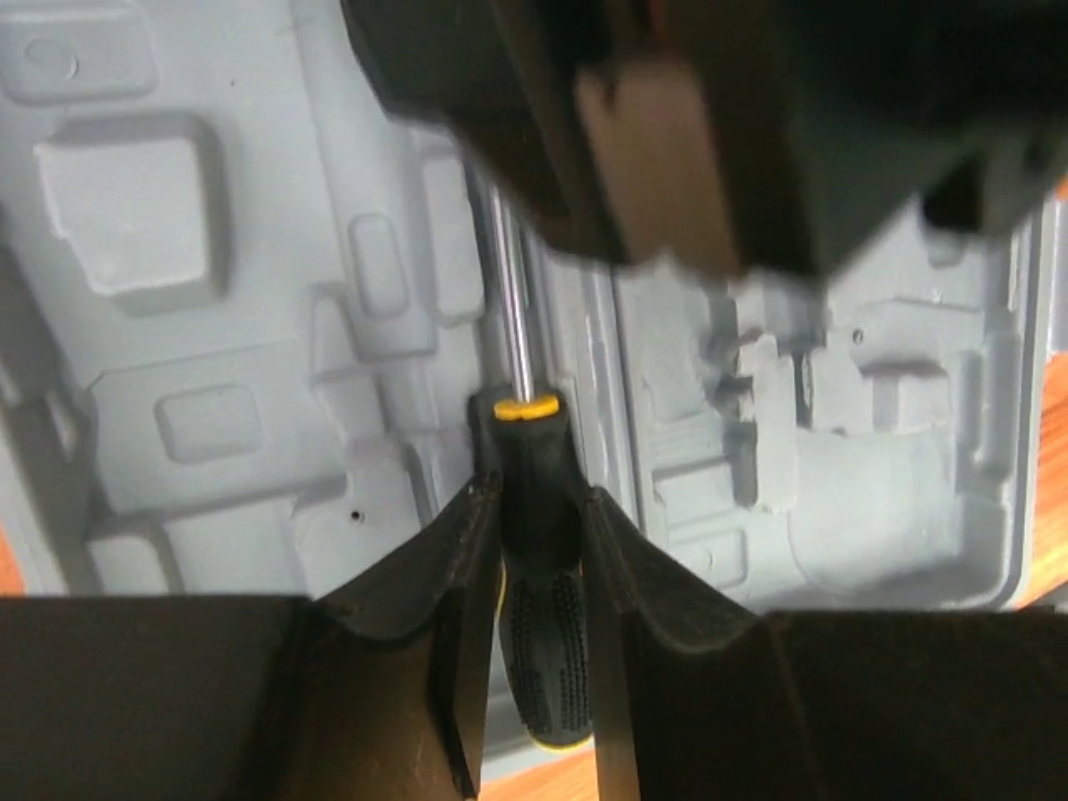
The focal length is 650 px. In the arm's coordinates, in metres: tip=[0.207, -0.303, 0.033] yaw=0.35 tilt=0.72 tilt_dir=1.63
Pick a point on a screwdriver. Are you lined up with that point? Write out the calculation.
Screwdriver: pixel (521, 424)
Going straight down, the gripper lands at: (540, 487)
Error right in the picture ≈ -0.007 m
Error up in the picture ≈ 0.018 m
Picture right, in the arm's axes = (cos(yaw), sin(yaw)) = (cos(0.35), sin(0.35)) = (0.939, 0.343)
Picture up, in the arm's axes = (-sin(yaw), cos(yaw)) = (-0.343, 0.939)
Move = error right × picture right + error up × picture up = -0.007 × (0.939, 0.343) + 0.018 × (-0.343, 0.939) = (-0.013, 0.015) m
Target = tip + move = (0.207, -0.303) + (-0.013, 0.015) = (0.194, -0.288) m
Distance to move = √((-0.013)² + 0.015²) = 0.01985 m
Lined up (within 0.02 m)? 0.01985 < 0.02, so yes
